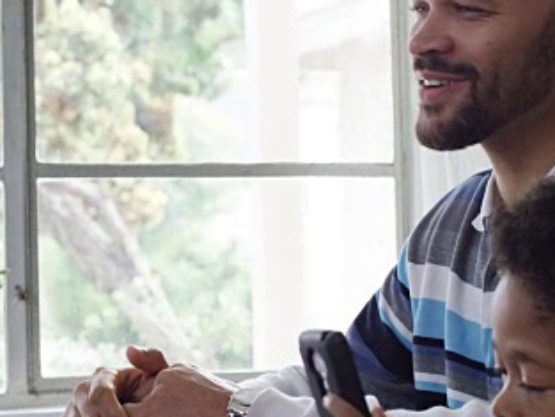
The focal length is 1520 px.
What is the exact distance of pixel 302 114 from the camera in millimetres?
2890

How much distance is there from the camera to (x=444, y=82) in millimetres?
1848

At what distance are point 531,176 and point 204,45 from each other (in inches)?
45.3

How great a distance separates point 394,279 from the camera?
6.18 ft

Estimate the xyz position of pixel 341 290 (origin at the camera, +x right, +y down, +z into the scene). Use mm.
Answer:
(121, 155, 2894)

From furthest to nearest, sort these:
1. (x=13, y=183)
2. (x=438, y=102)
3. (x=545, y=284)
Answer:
(x=13, y=183)
(x=438, y=102)
(x=545, y=284)

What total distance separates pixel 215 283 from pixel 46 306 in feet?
1.06

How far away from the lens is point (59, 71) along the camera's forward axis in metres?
2.72

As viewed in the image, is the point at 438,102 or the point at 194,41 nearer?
the point at 438,102

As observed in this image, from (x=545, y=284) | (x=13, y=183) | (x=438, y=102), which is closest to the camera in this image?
(x=545, y=284)

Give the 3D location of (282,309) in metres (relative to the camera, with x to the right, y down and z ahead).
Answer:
(0.01, 0.19, 2.87)

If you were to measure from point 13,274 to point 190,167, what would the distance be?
0.39 metres

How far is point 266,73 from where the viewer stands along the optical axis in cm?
287

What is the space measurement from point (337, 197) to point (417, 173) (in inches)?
6.6

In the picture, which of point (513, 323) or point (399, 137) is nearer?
point (513, 323)

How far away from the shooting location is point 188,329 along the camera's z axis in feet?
9.23

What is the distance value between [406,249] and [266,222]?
1014mm

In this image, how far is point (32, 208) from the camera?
8.86 ft

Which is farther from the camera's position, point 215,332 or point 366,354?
point 215,332

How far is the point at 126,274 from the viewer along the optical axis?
2784 mm

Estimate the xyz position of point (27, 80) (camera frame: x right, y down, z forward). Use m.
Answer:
(-0.44, -0.23, 2.69)

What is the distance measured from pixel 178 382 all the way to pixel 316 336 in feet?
1.83

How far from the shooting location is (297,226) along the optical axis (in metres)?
2.89
